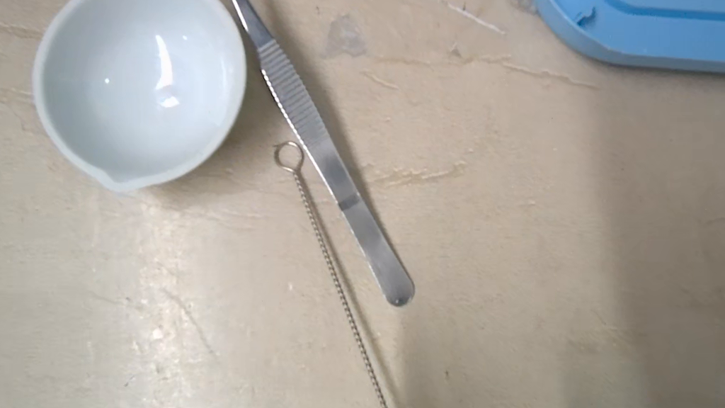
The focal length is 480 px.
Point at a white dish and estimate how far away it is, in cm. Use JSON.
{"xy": [140, 59], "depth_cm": 17.3}
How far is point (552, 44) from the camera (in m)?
0.18
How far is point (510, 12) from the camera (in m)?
0.18
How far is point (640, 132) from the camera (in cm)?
17.4
